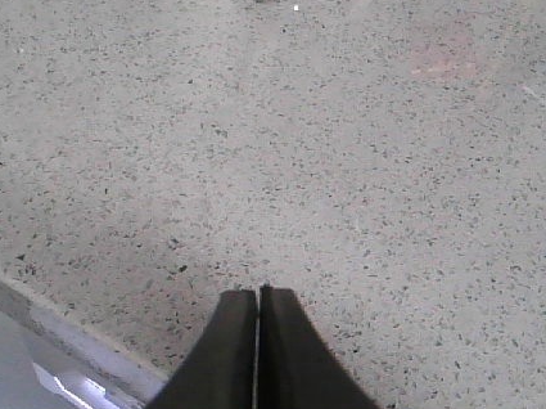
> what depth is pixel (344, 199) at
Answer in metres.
0.297
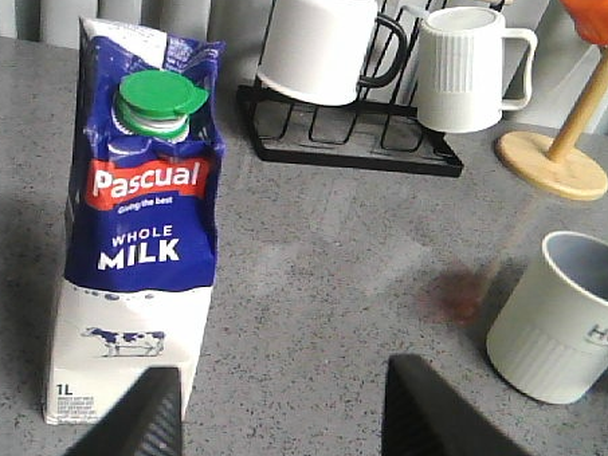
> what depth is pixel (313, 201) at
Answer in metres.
0.588
